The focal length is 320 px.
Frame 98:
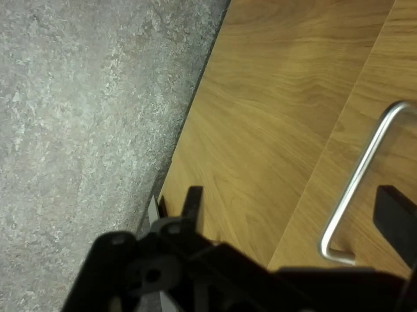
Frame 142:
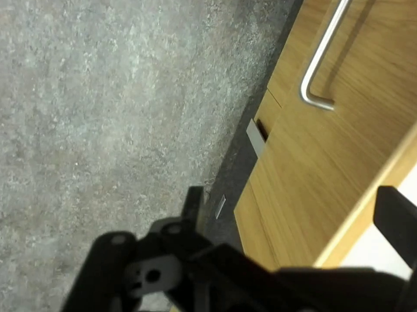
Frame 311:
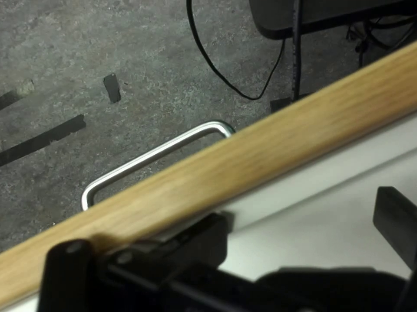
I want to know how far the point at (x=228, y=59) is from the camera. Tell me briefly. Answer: I'd say 102.0 cm.
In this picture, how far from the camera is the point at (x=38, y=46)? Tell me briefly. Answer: It's about 121.9 cm away.
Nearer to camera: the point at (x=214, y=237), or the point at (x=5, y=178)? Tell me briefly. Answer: the point at (x=214, y=237)
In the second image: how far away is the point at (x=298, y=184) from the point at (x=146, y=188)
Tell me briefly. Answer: The distance is about 100.0 cm.
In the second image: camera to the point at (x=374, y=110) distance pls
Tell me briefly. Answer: Its depth is about 19.0 cm.
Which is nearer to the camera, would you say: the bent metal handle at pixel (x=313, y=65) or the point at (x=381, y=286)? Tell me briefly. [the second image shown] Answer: That's the point at (x=381, y=286).
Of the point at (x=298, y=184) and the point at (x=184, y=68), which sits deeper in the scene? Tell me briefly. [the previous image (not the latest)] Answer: The farther one is the point at (x=184, y=68).
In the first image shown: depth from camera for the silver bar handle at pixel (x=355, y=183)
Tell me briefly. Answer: The depth is 19.4 cm.
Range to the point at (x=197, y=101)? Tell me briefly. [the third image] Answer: That's 103.2 cm.
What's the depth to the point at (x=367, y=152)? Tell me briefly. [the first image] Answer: 18.9 cm or so.
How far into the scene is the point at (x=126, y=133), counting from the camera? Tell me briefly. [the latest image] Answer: About 108.7 cm from the camera.
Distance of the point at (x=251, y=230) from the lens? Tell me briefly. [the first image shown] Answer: 39.8 cm, roughly.
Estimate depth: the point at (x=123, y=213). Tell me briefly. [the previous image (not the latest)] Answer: Roughly 126.2 cm.
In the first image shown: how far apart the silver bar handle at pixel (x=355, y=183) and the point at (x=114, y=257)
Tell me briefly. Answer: That's roughly 15.3 cm.
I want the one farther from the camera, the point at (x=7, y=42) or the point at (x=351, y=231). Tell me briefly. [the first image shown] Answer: The point at (x=7, y=42) is the farther one.
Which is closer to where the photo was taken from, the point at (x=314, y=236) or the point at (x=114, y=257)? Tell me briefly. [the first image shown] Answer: The nearer one is the point at (x=114, y=257).
